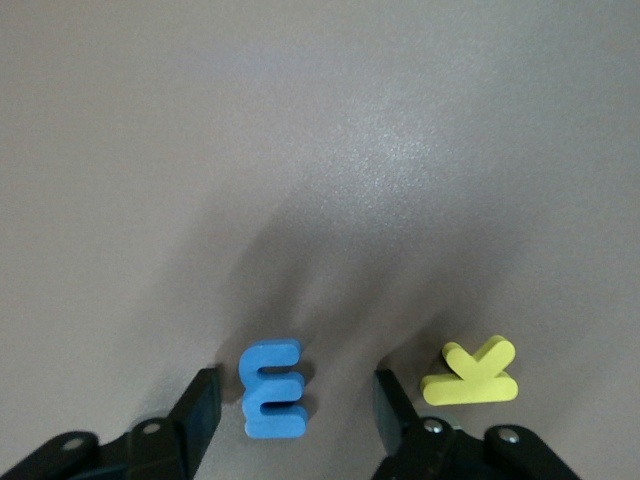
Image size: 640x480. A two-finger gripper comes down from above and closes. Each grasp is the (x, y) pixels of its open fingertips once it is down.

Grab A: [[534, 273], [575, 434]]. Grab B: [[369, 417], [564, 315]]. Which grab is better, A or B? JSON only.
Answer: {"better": "B", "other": "misses"}

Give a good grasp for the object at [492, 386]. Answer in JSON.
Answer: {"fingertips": [[465, 314], [482, 421]]}

